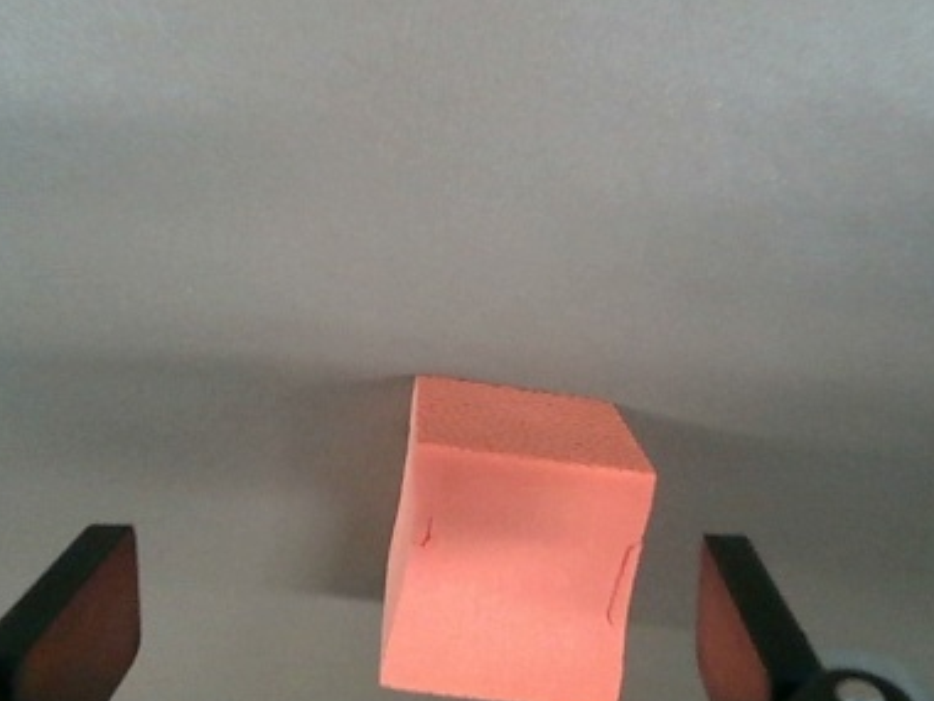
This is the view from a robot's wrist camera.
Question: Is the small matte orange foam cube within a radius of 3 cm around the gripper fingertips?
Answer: no

